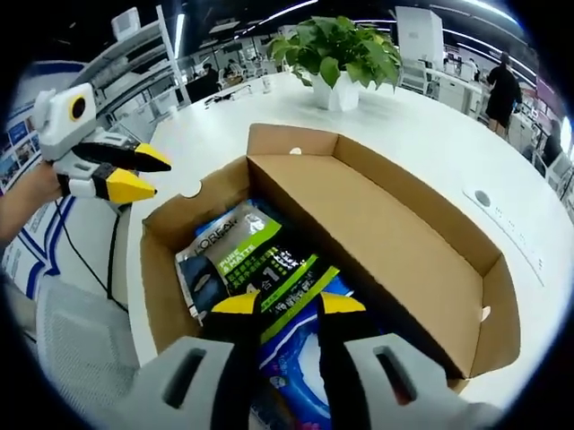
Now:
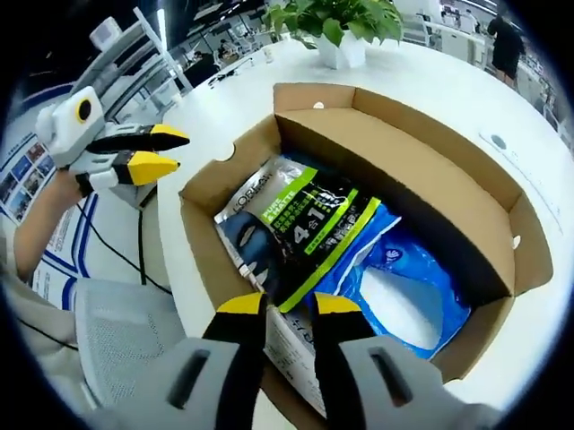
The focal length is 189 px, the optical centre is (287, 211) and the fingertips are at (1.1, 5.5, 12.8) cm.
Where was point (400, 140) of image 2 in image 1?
[376, 200]
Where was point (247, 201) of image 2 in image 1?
[209, 245]
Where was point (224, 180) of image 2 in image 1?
[188, 218]
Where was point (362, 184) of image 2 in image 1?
[324, 250]
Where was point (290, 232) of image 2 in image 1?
[242, 288]
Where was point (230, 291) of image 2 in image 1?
[176, 332]
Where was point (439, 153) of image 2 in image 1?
[417, 215]
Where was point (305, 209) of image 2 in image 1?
[261, 266]
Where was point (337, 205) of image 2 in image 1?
[294, 268]
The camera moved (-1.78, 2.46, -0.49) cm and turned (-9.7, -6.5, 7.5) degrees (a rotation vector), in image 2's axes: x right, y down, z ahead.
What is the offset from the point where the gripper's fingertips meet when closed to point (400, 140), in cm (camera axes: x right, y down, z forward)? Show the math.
In image 1: (376, 200)
Lens distortion: too large to triangulate
Depth by eye ~ 17.9 cm
Right of the camera ~ 13.0 cm
Down from the camera ~ -8.3 cm
Offset = (right, down, depth) - fingertips = (13.0, -8.3, 17.9) - (1.1, 5.5, 12.8) = (11.9, -13.8, 5.1) cm
Between the fingers? no
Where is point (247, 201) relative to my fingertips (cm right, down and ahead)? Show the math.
In image 1: (209, 245)
Lens distortion: too large to triangulate
Depth by eye ~ 22.6 cm
Right of the camera ~ -4.9 cm
Down from the camera ~ -1.3 cm
Offset = (right, down, depth) - fingertips = (-4.9, -1.3, 22.6) - (1.1, 5.5, 12.8) = (-6.0, -6.8, 9.8) cm
Between the fingers? no
